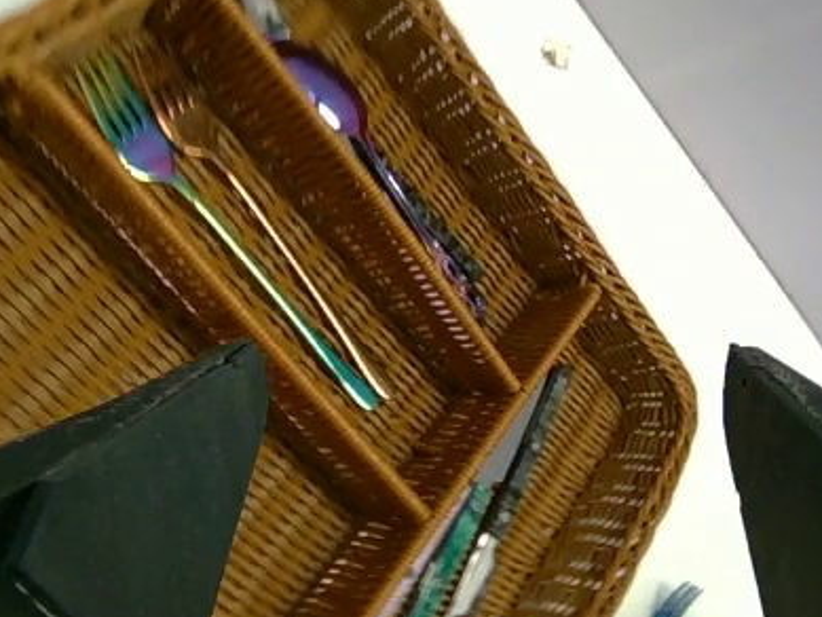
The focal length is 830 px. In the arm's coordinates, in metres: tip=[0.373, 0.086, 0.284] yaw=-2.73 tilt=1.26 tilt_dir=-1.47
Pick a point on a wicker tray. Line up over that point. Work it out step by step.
Wicker tray: at (36, 282)
Where the gripper would land: (65, 423)
Error right in the picture: about -0.019 m
Error up in the picture: about 0.055 m
Picture right, in the arm's axes = (cos(yaw), sin(yaw)) = (cos(-2.73), sin(-2.73)) = (-0.916, -0.400)
Picture up, in the arm's axes = (-sin(yaw), cos(yaw)) = (0.400, -0.916)
Move = error right * picture right + error up * picture up = -0.019 * (-0.916, -0.400) + 0.055 * (0.400, -0.916) = (0.039, -0.043) m
Target = tip + move = (0.373, 0.086) + (0.039, -0.043) = (0.412, 0.043) m
Distance to move = sqrt(0.039^2 + (-0.043)^2) = 0.058 m
Lined up already (within 0.02 m)? 0.058 >= 0.02, so no
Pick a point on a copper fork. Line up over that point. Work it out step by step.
Copper fork: at (187, 121)
Where the gripper would land: (65, 423)
Error right in the picture: about 0.034 m
Error up in the picture: about 0.140 m
Picture right, in the arm's axes = (cos(yaw), sin(yaw)) = (cos(-2.73), sin(-2.73)) = (-0.916, -0.400)
Picture up, in the arm's axes = (-sin(yaw), cos(yaw)) = (0.400, -0.916)
Move = error right * picture right + error up * picture up = 0.034 * (-0.916, -0.400) + 0.140 * (0.400, -0.916) = (0.025, -0.142) m
Target = tip + move = (0.373, 0.086) + (0.025, -0.142) = (0.398, -0.056) m
Distance to move = sqrt(0.025^2 + (-0.142)^2) = 0.144 m
Lined up already (within 0.02 m)? 0.144 >= 0.02, so no
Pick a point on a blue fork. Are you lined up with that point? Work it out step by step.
Blue fork: at (125, 121)
Where the gripper would land: (65, 423)
Error right in the picture: about 0.006 m
Error up in the picture: about 0.131 m
Picture right, in the arm's axes = (cos(yaw), sin(yaw)) = (cos(-2.73), sin(-2.73)) = (-0.916, -0.400)
Picture up, in the arm's axes = (-sin(yaw), cos(yaw)) = (0.400, -0.916)
Move = error right * picture right + error up * picture up = 0.006 * (-0.916, -0.400) + 0.131 * (0.400, -0.916) = (0.047, -0.122) m
Target = tip + move = (0.373, 0.086) + (0.047, -0.122) = (0.420, -0.036) m
Distance to move = sqrt(0.047^2 + (-0.122)^2) = 0.131 m
Lined up (within 0.02 m)? 0.131 >= 0.02, so no
